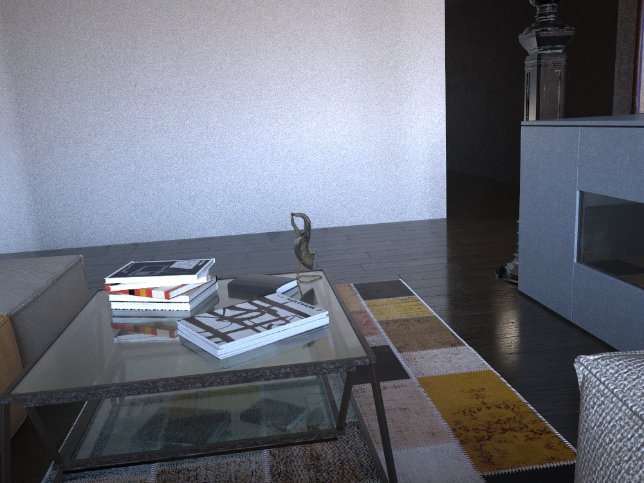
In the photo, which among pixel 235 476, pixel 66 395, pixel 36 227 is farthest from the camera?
pixel 36 227

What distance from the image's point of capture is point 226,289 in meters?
1.77

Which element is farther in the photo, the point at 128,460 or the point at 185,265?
the point at 185,265

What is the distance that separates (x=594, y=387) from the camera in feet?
1.89

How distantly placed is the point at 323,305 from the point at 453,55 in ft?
25.7

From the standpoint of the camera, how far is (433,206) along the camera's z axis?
494 cm

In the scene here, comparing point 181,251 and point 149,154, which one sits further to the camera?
point 149,154

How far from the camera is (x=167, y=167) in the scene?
15.0 feet

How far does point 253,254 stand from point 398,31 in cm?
217

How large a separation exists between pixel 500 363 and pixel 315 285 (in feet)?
2.65

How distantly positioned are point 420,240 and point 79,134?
2743mm

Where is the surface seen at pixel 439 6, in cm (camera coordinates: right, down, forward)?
(94, -189, 460)

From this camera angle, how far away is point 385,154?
15.7 feet

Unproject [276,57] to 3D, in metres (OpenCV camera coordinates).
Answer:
(-0.36, -1.45, 4.52)

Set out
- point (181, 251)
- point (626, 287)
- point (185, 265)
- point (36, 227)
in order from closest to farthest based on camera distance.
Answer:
1. point (185, 265)
2. point (626, 287)
3. point (181, 251)
4. point (36, 227)

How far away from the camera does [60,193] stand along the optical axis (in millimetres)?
4503

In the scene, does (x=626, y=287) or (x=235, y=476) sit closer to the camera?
(x=235, y=476)

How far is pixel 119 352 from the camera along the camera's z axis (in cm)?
131

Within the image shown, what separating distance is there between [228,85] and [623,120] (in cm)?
320

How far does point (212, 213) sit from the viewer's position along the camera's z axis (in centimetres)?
469

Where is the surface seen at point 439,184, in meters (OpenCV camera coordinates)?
(1.01, -0.49, 4.90)

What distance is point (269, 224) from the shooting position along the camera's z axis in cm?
478

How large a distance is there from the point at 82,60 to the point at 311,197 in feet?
6.71
